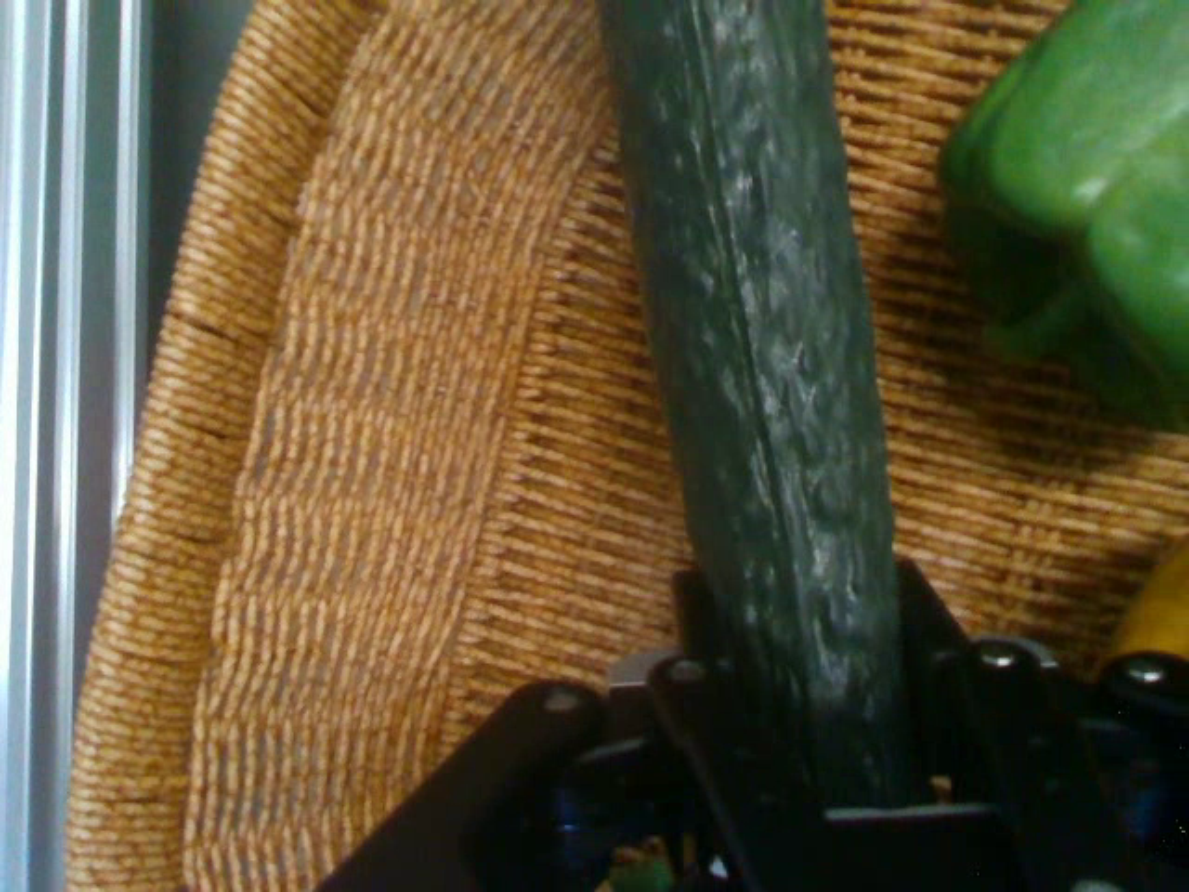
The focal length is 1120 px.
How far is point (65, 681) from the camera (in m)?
0.405
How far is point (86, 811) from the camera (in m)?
0.215
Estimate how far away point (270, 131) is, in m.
0.223
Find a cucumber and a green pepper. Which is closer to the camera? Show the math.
Cucumber: pixel (762, 339), depth ≈ 15.2 cm
Green pepper: pixel (1067, 162), depth ≈ 17.3 cm
Depths: 15.2 < 17.3
Answer: cucumber
